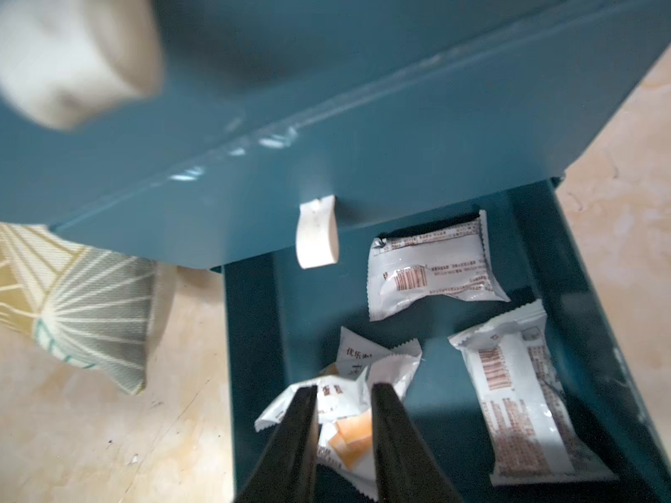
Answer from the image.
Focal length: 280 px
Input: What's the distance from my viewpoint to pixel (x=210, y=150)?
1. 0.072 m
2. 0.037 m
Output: 1
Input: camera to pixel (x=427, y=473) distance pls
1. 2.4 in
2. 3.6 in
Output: 1
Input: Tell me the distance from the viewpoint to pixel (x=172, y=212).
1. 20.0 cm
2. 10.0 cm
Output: 2
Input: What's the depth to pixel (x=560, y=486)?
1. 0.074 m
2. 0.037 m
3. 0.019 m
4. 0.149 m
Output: 4
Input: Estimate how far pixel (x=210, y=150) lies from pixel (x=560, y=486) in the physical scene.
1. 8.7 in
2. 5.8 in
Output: 1
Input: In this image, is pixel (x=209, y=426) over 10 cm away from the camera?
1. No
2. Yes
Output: 2
